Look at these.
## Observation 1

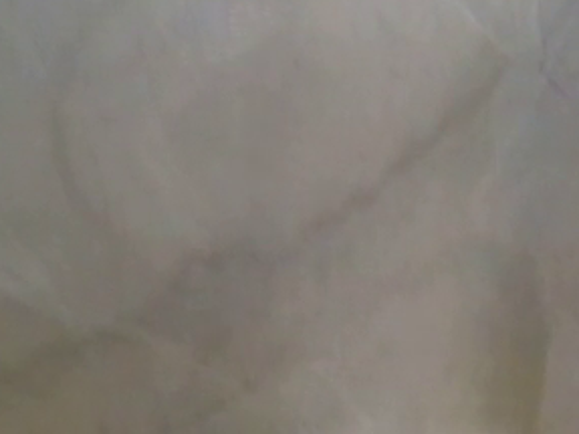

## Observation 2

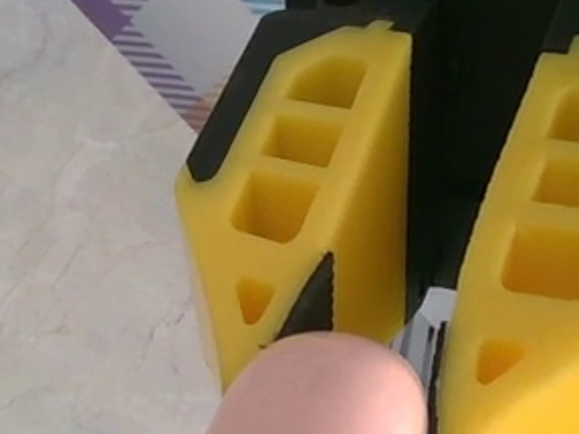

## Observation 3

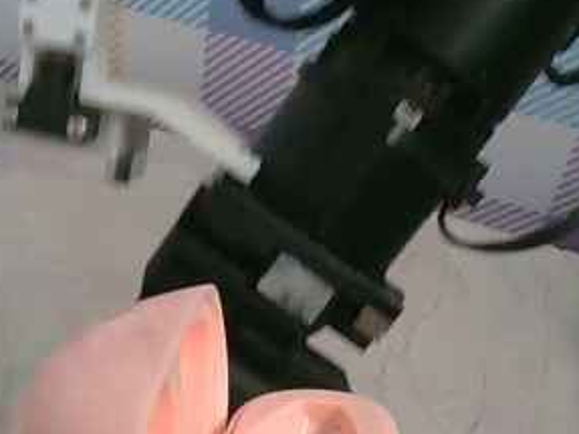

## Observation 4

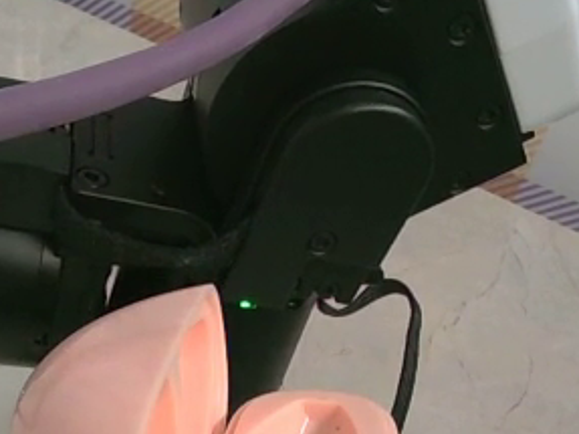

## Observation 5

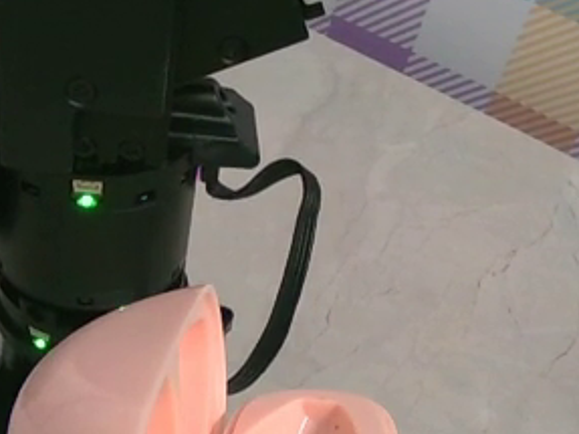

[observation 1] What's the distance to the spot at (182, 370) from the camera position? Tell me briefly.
Roughly 8.8 centimetres from the viewpoint.
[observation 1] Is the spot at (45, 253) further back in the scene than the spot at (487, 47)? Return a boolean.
false
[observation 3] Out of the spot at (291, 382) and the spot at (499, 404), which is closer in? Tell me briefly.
Going with the spot at (291, 382).
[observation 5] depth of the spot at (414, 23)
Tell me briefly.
76.2 centimetres or so.
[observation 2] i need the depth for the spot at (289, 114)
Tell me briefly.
Its depth is about 11.6 centimetres.
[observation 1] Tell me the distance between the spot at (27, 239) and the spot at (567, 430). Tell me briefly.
Roughly 11.5 centimetres in a straight line.
